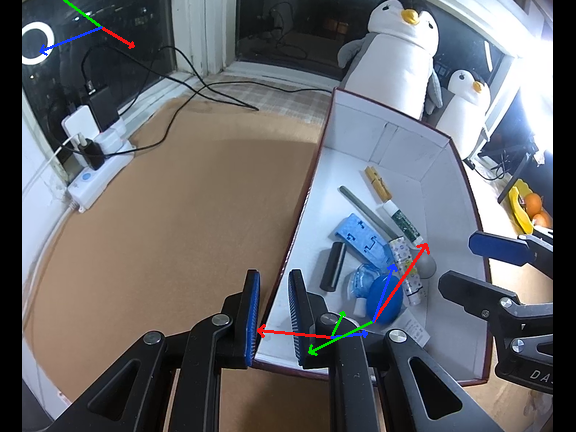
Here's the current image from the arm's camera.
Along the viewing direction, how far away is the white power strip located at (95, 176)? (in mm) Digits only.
222
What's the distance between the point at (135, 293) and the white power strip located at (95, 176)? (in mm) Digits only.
178
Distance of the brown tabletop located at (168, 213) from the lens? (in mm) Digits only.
239
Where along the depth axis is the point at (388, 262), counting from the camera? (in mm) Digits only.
237
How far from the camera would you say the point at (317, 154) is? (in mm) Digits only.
174
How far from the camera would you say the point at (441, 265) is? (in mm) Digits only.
218
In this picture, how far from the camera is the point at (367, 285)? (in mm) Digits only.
208
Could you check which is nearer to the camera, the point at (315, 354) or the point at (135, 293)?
point at (315, 354)
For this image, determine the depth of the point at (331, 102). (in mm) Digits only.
243
